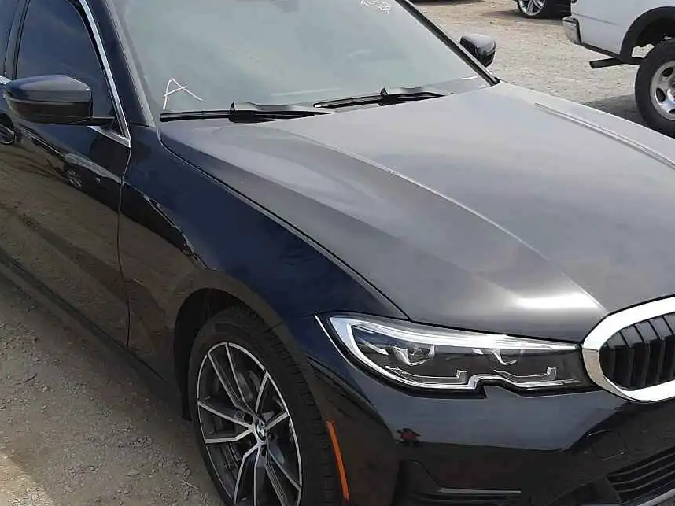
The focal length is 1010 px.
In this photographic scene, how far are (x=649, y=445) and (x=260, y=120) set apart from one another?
1758 millimetres

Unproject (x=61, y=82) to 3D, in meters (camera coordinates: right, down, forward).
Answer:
(-0.98, -0.61, 3.61)

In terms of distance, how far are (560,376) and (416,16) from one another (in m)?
2.51

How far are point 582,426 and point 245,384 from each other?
1.06 metres

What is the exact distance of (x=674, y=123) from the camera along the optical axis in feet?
26.4

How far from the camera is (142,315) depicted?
138 inches

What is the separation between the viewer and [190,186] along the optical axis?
10.7 feet

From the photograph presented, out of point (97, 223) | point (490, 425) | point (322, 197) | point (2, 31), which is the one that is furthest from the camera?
point (2, 31)

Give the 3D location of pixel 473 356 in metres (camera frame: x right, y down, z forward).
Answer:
(0.35, 0.27, 2.58)

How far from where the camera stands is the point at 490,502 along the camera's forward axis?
261cm

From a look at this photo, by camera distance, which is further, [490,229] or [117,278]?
[117,278]

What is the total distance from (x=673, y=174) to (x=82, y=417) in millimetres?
2426

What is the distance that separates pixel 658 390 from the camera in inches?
106

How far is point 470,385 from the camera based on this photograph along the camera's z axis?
8.44 ft

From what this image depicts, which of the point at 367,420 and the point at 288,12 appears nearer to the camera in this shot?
the point at 367,420

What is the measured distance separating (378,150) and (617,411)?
1.24 meters

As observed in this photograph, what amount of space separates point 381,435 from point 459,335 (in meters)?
0.33

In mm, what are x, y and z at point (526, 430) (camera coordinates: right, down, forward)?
(481, 450, 2550)

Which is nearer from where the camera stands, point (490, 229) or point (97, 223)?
point (490, 229)

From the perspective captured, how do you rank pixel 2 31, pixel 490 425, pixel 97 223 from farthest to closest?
pixel 2 31 > pixel 97 223 > pixel 490 425

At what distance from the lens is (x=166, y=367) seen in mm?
3446

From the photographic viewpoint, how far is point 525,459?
8.38 ft

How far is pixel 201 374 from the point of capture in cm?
326
